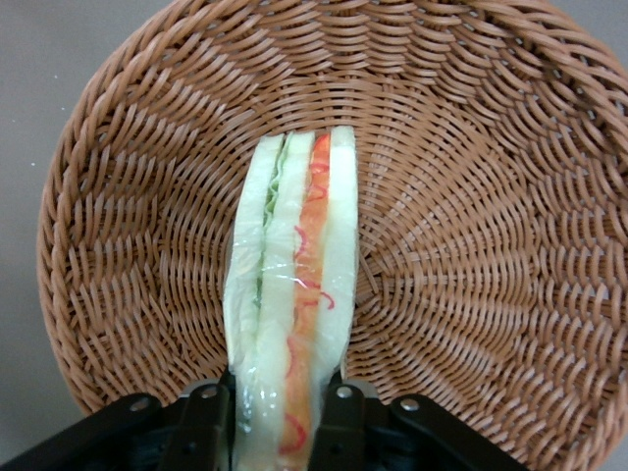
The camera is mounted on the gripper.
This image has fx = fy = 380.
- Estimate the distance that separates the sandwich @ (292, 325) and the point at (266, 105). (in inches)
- 5.0 inches
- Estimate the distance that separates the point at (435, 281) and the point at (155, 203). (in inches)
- 6.4 inches
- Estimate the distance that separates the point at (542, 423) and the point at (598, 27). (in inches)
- 8.2 inches
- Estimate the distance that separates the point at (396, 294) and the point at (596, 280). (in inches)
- 3.8 inches
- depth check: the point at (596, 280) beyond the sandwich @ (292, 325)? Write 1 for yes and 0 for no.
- 1
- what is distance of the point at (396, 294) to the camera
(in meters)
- 0.214 meters
